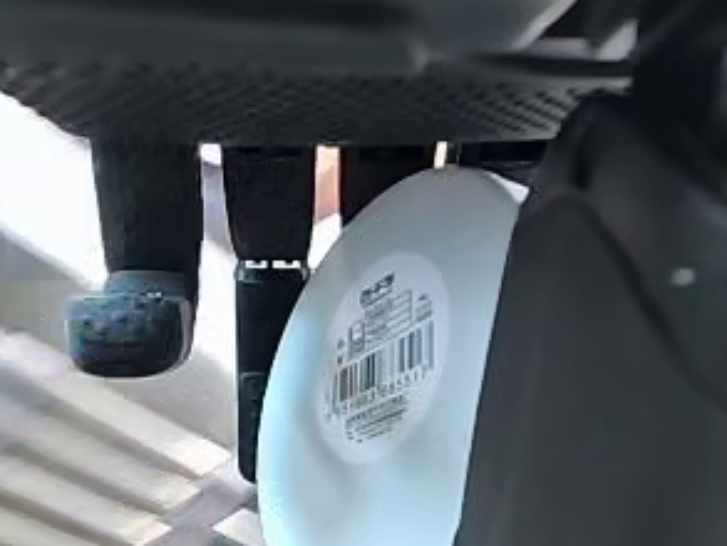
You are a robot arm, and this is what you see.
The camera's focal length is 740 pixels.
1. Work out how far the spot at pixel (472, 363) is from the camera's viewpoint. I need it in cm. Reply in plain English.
Depth: 8.1 cm.
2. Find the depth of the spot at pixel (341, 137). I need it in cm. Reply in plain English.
It's about 8.7 cm away.
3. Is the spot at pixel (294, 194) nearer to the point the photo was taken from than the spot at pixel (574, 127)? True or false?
false
